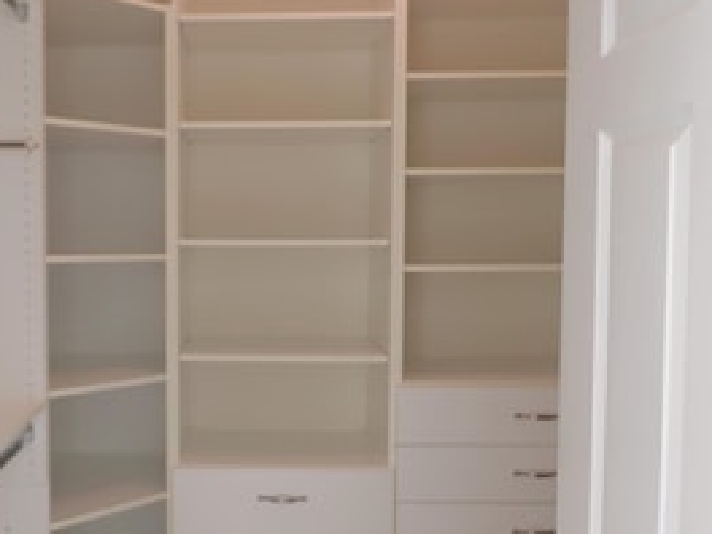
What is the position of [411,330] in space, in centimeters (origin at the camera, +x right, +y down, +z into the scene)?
(16, 21, 286)

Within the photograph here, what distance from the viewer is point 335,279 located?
2.84 meters

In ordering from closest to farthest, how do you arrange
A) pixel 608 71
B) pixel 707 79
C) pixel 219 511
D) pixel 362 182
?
pixel 707 79
pixel 608 71
pixel 219 511
pixel 362 182

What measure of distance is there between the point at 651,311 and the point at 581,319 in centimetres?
22

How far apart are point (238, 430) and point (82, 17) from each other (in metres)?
1.35

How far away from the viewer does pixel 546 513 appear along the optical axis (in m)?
2.48

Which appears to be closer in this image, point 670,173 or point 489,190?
point 670,173

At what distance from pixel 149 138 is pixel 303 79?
24.1 inches

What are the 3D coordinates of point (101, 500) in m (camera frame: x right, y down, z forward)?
(-0.70, 0.64, 2.29)

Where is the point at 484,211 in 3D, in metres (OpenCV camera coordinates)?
(0.39, -0.17, 2.87)

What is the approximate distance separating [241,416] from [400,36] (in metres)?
1.27

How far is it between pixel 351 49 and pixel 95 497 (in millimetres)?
1558

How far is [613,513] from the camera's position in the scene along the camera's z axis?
121 cm

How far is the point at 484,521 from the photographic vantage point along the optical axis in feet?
8.14

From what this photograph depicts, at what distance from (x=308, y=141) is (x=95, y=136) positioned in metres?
0.73

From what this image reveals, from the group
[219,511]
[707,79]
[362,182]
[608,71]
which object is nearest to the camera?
[707,79]

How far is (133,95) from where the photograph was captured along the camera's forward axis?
2675 mm

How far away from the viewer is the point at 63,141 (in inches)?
96.7

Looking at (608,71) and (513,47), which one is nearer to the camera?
(608,71)

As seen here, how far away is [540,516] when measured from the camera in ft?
8.17

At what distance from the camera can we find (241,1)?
2.72 metres

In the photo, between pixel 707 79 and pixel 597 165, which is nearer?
pixel 707 79

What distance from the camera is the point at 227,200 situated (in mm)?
2776
